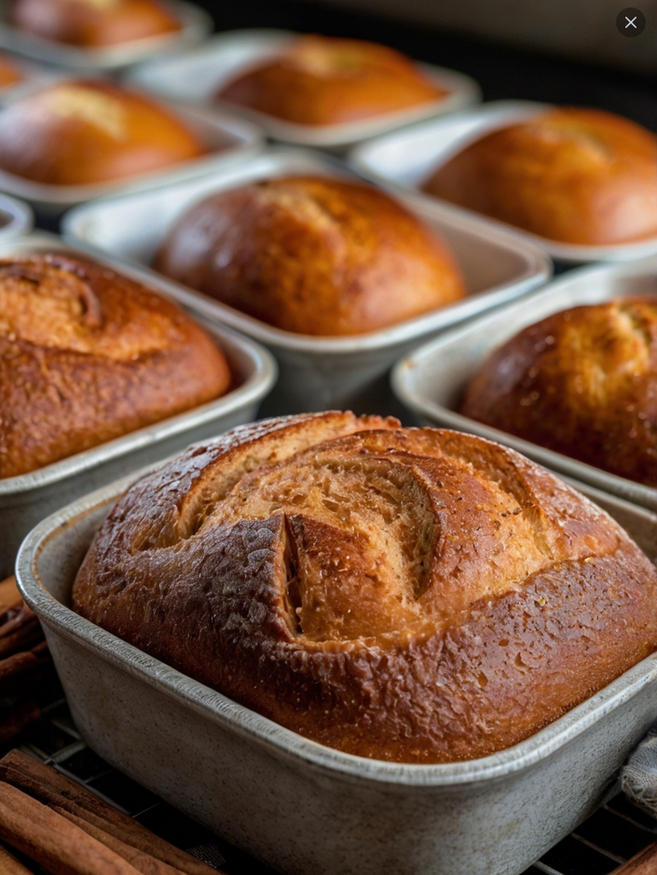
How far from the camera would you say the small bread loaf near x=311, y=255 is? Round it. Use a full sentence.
From the lens, the small bread loaf near x=311, y=255 is about 51 centimeters away.

